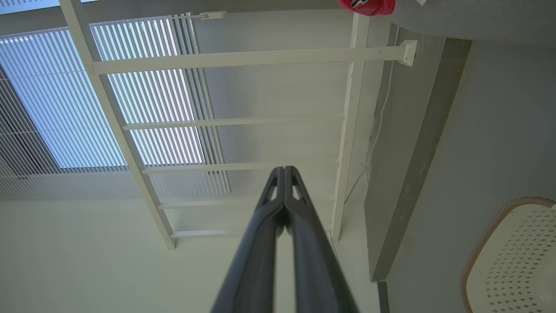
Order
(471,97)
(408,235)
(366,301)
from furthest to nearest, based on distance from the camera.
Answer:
(366,301)
(408,235)
(471,97)

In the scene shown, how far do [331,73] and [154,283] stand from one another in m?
1.312

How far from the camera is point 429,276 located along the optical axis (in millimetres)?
670

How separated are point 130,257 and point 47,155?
704 millimetres

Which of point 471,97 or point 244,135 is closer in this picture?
point 471,97

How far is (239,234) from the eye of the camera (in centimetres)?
109.2

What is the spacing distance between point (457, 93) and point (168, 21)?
938 mm

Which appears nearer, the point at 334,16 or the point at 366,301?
the point at 334,16

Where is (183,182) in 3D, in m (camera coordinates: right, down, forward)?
(-0.490, 0.140, 1.092)

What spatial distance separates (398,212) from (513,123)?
0.517 metres

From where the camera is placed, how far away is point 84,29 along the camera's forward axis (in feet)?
2.029

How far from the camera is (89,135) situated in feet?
3.351

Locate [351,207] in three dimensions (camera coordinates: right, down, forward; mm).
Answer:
(401, 280, 1146)

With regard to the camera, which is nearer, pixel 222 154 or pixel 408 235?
pixel 408 235

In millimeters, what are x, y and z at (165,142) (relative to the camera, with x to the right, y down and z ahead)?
(-519, -61, 976)

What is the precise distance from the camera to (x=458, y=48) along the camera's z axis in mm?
514

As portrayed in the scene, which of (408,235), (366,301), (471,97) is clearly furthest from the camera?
(366,301)

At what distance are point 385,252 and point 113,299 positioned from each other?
4.344 feet

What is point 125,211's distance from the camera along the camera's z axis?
1.167m

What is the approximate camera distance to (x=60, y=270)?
41.59 inches

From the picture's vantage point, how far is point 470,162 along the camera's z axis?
19.85 inches

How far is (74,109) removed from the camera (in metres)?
0.949

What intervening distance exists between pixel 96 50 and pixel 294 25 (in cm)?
69.9
